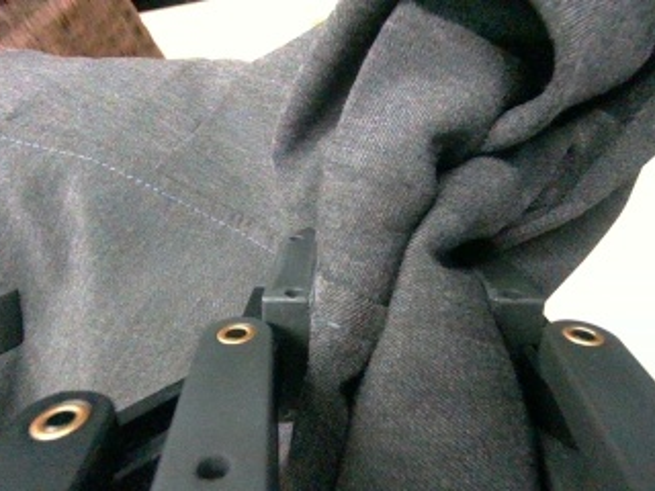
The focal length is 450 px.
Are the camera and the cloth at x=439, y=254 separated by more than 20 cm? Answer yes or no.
No.
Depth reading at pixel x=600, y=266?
19.7 cm.
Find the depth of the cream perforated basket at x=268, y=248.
I can't spot any cream perforated basket.
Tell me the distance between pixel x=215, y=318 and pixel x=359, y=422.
4.7 cm.
